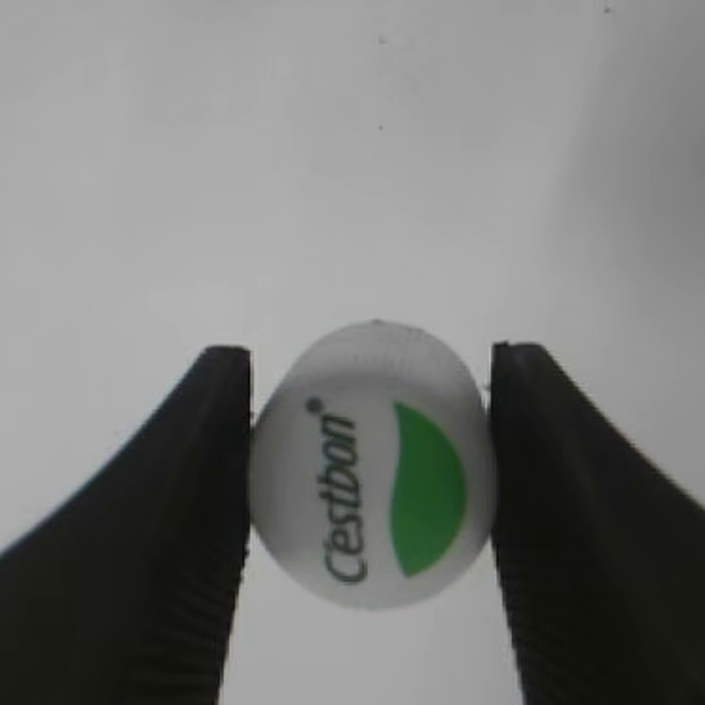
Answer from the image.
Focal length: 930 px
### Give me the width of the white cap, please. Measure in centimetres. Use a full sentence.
In reality, the white cap is 2.8 centimetres wide.

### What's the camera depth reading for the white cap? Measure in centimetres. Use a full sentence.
The white cap lies at roughly 10.4 centimetres from the camera.

